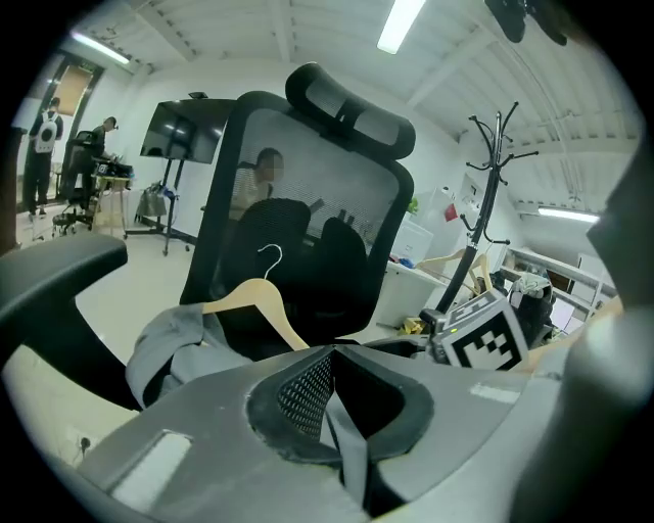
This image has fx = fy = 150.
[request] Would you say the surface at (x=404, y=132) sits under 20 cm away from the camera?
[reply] No
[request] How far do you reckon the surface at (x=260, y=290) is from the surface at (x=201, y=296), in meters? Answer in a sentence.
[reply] The surface at (x=260, y=290) and the surface at (x=201, y=296) sit about 0.135 m from each other.
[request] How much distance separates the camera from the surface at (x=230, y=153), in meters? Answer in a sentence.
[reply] The estimated depth of the surface at (x=230, y=153) from the camera is 0.224 m.
